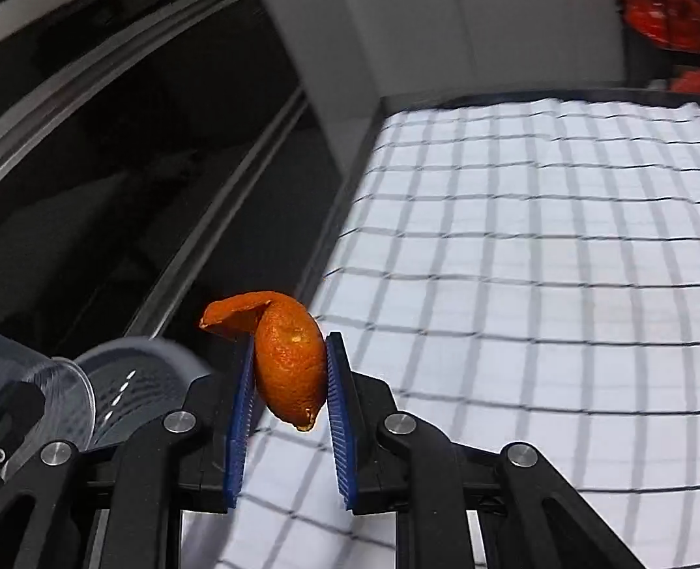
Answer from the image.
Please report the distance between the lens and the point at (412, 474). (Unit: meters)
about 0.068 meters
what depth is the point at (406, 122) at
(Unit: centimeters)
about 46.9 centimeters
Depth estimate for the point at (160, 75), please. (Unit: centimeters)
about 46.4 centimeters
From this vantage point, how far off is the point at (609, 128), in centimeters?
about 34.7 centimeters
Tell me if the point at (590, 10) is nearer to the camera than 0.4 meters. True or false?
false
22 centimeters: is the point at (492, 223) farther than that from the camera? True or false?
true
